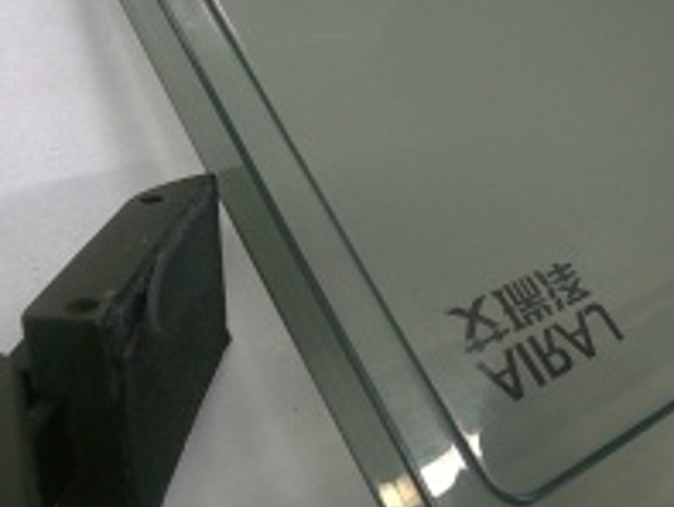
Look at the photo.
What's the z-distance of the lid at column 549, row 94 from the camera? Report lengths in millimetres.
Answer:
150 millimetres.
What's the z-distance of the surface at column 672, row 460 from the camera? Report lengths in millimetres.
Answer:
111 millimetres.
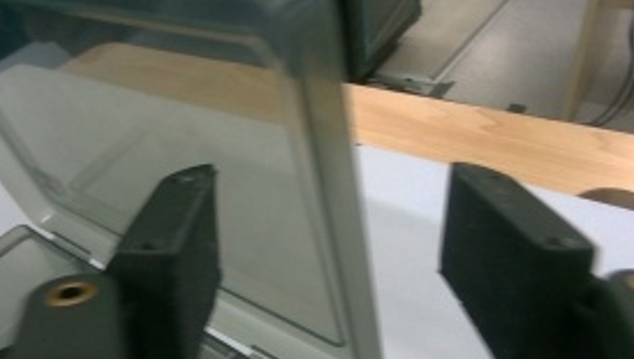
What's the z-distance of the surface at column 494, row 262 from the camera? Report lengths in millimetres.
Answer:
88 millimetres.
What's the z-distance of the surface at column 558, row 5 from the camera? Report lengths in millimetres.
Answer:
2120 millimetres.
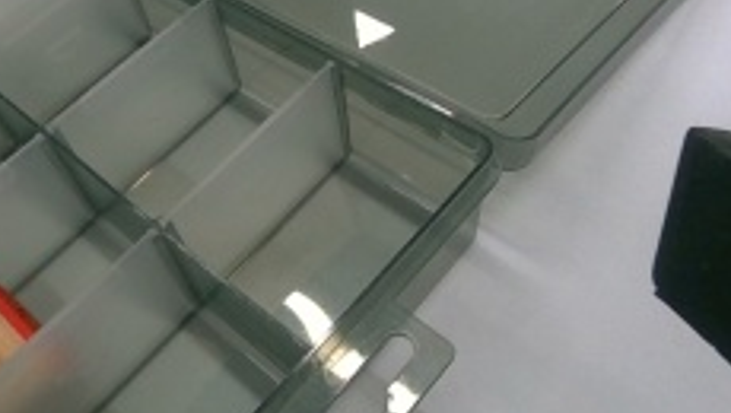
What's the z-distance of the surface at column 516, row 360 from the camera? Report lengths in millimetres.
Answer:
180 millimetres.
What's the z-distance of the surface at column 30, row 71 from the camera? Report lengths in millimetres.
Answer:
214 millimetres.
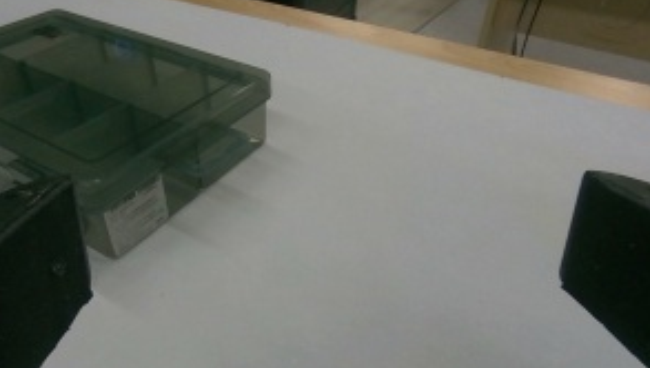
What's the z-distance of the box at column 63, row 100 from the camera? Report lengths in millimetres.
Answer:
267 millimetres.
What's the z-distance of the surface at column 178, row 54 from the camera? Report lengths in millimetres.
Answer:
300 millimetres.
